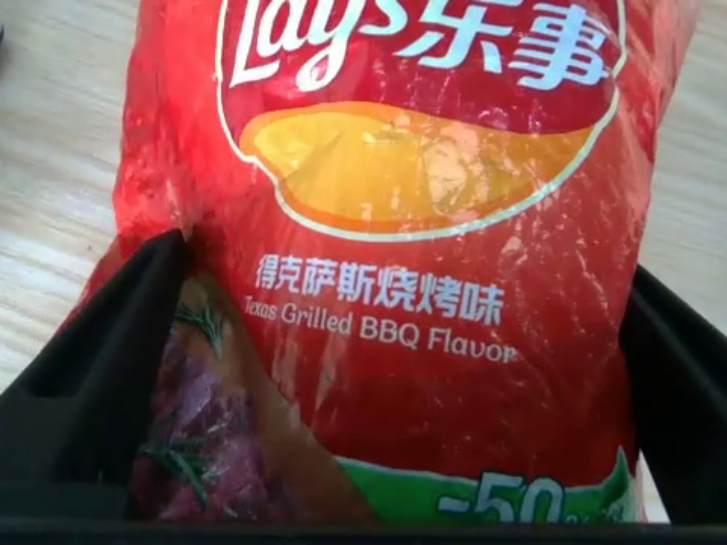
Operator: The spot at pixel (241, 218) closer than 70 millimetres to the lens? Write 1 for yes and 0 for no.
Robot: 0
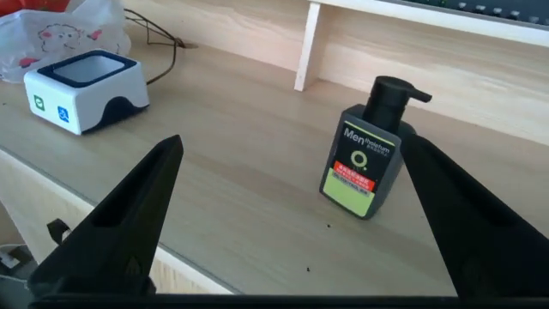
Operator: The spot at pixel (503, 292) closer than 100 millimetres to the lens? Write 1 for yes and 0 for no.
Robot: 1
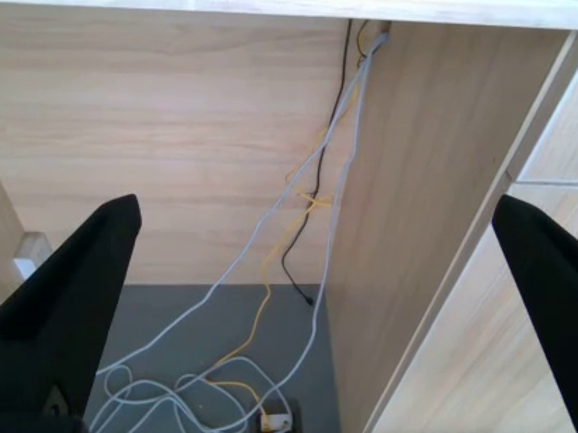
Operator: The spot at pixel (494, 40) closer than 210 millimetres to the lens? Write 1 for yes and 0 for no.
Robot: 0
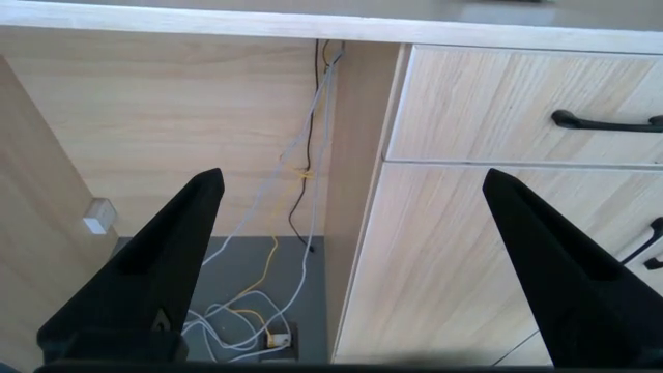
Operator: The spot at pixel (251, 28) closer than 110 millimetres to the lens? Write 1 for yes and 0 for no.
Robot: 0
